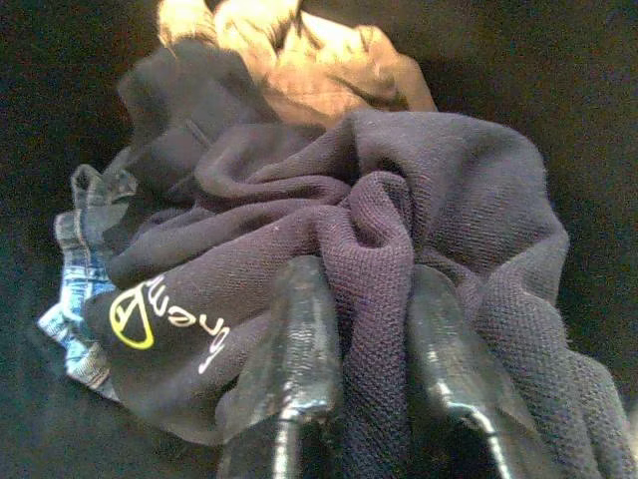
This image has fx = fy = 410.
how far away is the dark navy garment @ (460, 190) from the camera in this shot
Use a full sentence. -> The camera is separated from the dark navy garment @ (460, 190) by 107 millimeters.
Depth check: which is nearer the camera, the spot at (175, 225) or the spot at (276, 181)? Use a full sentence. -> Weighing the spot at (175, 225) against the spot at (276, 181) for camera distance, the nearer is the spot at (276, 181).
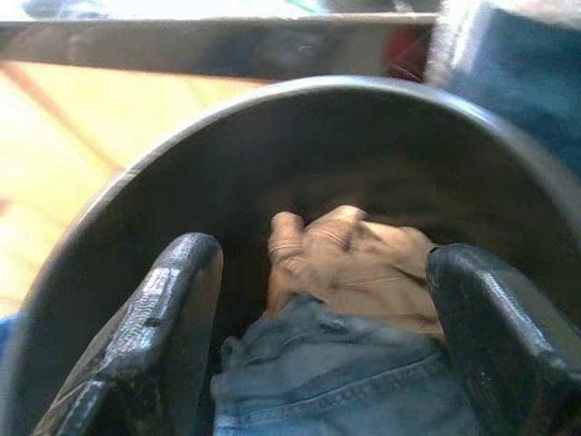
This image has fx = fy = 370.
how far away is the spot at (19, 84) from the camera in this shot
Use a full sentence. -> The camera is separated from the spot at (19, 84) by 934 millimeters.
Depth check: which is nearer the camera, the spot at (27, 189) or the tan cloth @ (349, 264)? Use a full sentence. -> Weighing the spot at (27, 189) against the tan cloth @ (349, 264) for camera distance, the nearer is the tan cloth @ (349, 264).
